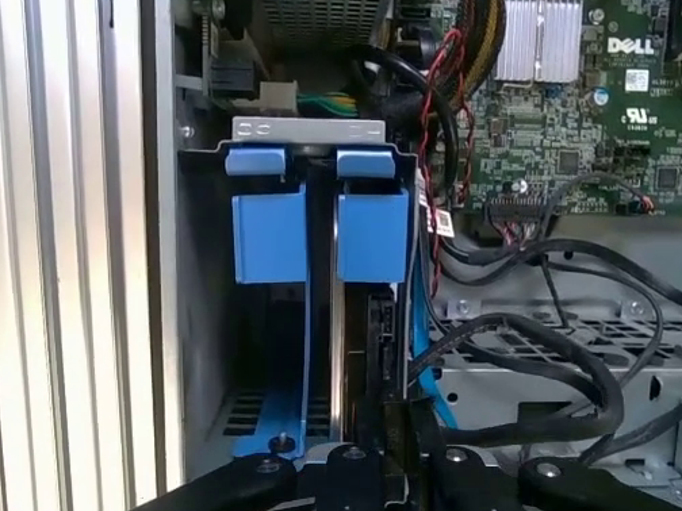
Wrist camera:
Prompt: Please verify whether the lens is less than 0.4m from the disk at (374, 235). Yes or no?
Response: yes

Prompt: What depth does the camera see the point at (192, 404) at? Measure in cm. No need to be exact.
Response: From the viewpoint of this photo, the point at (192, 404) is 17cm away.

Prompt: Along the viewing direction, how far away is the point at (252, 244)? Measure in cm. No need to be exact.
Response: In camera coordinates, the point at (252, 244) has a depth of 16cm.

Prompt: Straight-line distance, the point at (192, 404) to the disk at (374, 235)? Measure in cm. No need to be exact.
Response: Between the point at (192, 404) and the disk at (374, 235), the distance is 8cm.

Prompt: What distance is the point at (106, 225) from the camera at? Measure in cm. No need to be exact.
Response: The point at (106, 225) is at a depth of 31cm.

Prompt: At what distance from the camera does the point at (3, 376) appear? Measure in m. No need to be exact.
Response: The distance between the lens and the point at (3, 376) is 0.31m.

